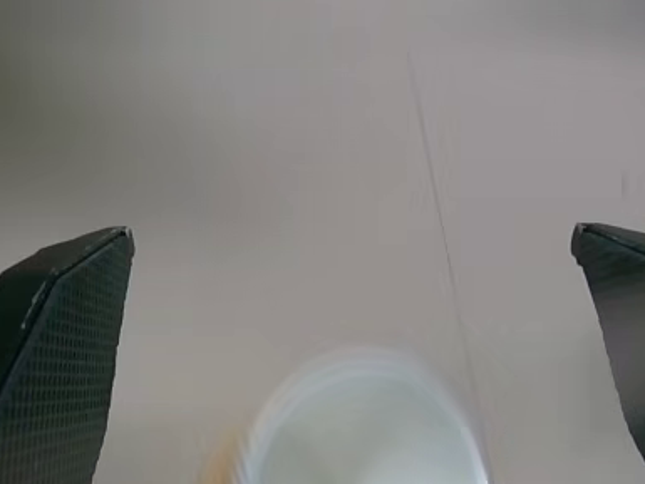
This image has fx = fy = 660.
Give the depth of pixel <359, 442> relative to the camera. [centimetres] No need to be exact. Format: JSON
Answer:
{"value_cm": 21}
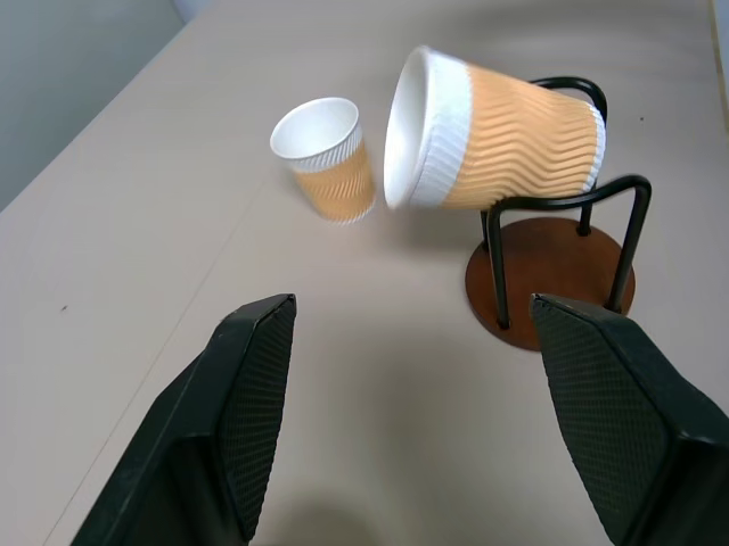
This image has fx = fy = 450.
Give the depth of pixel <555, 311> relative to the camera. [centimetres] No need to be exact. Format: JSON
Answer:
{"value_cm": 9}
